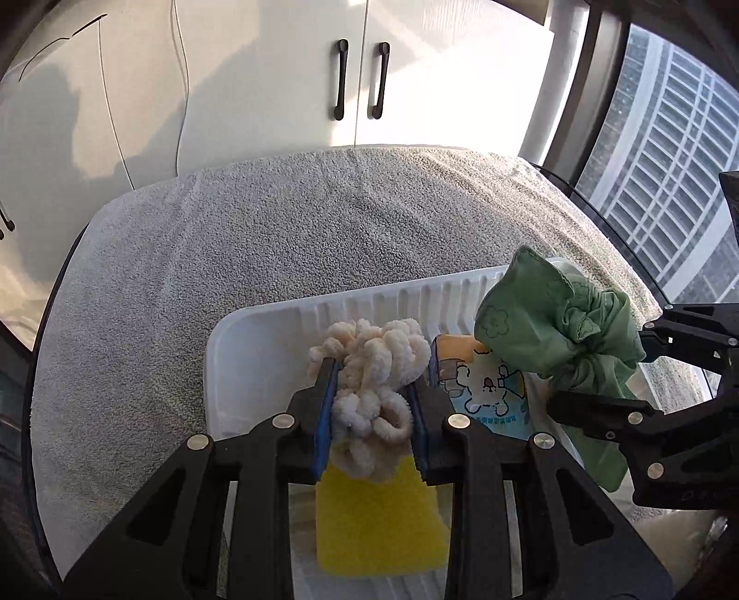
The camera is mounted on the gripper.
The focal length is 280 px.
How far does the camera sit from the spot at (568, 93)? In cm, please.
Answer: roughly 37.1 centimetres
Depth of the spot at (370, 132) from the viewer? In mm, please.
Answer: roughly 410 millimetres
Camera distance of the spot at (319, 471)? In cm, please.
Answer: roughly 6.7 centimetres
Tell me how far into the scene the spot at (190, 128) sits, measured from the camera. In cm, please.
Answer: roughly 30.0 centimetres
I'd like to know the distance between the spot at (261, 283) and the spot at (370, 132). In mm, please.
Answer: roughly 346 millimetres
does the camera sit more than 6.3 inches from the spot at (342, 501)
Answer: nope
